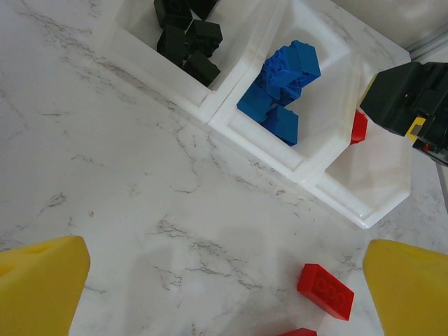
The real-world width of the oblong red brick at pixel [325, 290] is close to 3.5 cm.
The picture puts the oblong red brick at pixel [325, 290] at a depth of 28.6 cm.
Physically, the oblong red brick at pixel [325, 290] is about 6.6 cm in length.
